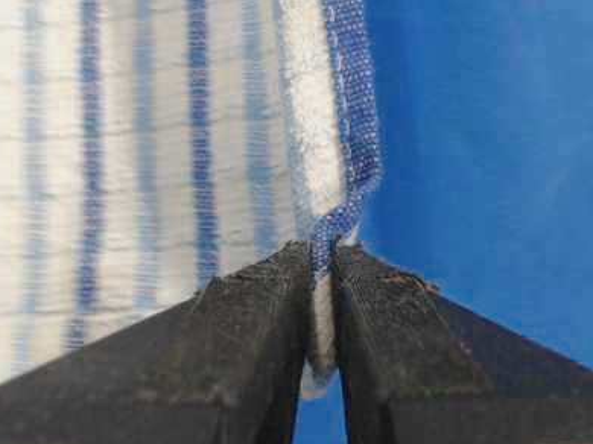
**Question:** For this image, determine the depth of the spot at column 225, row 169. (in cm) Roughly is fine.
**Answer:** 20 cm

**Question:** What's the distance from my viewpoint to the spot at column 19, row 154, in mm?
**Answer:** 202 mm

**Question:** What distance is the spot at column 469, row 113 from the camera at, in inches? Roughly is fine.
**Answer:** 8 in

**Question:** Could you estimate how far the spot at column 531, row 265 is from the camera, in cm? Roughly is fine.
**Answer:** 21 cm

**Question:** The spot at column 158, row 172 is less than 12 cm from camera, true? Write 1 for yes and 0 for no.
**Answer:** 0

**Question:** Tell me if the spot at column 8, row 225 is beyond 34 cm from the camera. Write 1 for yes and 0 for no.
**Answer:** 0

